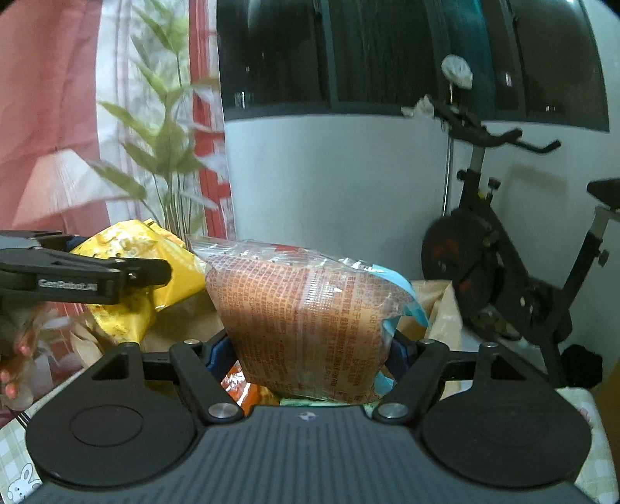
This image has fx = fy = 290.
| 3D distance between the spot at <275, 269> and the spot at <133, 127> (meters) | 0.634 |
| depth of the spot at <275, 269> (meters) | 0.109 |
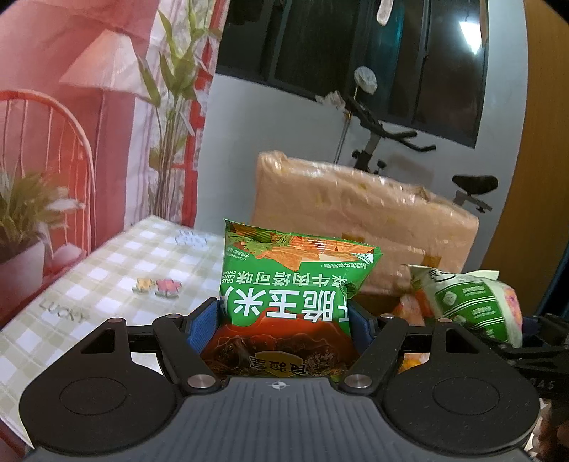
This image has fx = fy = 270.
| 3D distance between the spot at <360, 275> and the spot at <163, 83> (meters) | 0.659 |
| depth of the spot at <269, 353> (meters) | 0.123 |
